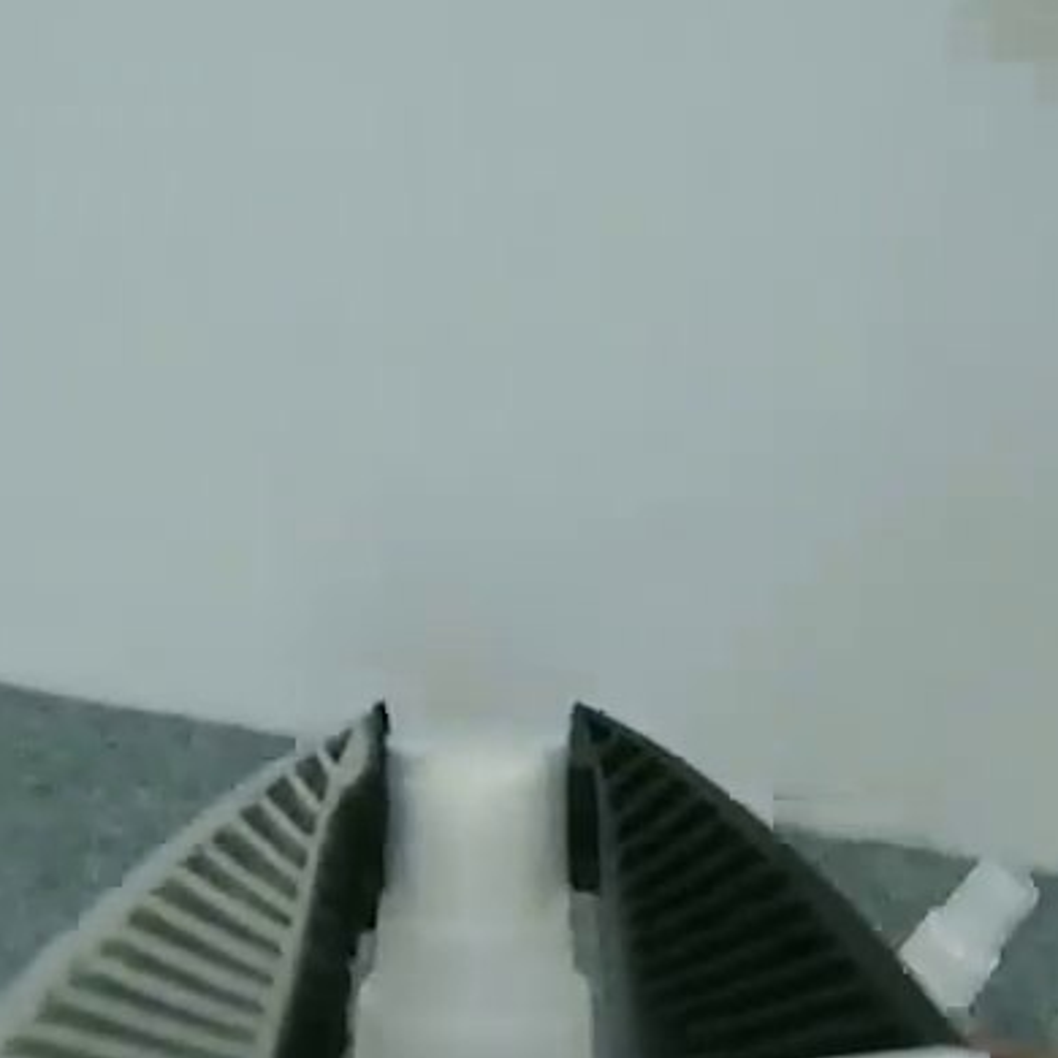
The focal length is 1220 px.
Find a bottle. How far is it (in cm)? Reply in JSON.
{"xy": [950, 953], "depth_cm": 34.5}
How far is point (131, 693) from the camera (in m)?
0.527
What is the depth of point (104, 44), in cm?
38.6
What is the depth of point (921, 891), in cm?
57.7
